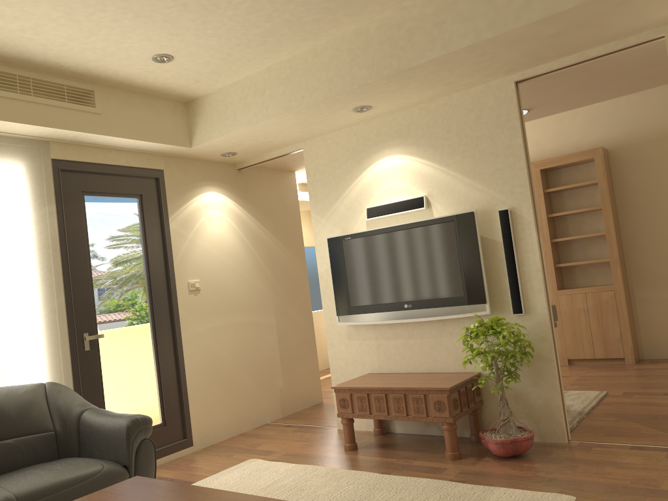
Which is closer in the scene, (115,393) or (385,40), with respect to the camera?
(385,40)

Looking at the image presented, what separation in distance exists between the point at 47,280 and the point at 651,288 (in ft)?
20.0

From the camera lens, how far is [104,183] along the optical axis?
4.66 metres

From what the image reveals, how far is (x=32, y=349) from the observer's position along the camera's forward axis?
13.1ft

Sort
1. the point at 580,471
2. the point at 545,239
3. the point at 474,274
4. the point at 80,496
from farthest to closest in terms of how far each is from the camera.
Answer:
the point at 545,239 → the point at 474,274 → the point at 580,471 → the point at 80,496

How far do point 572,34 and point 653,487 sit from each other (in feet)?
8.58

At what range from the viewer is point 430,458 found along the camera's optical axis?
4.00 metres

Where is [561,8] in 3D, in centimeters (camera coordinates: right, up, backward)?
(124, 132, -316)

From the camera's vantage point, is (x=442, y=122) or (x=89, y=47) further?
(x=442, y=122)

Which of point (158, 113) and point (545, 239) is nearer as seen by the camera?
point (158, 113)

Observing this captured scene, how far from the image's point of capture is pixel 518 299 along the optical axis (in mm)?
4094

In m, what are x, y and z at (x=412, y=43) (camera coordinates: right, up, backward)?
(0.50, 1.33, -3.70)

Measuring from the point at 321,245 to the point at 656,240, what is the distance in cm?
393

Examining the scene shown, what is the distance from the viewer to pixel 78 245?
174 inches

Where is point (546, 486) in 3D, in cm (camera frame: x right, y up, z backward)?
(120, -133, -326)

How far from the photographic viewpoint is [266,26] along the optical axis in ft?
12.4

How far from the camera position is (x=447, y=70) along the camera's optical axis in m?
3.87

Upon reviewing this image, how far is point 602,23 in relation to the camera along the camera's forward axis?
11.1 feet

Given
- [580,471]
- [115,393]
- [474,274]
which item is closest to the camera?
[580,471]

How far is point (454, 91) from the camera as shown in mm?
4327

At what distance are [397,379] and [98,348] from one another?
2.31m

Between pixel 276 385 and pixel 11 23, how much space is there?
391cm

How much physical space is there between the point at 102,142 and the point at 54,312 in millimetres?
1354
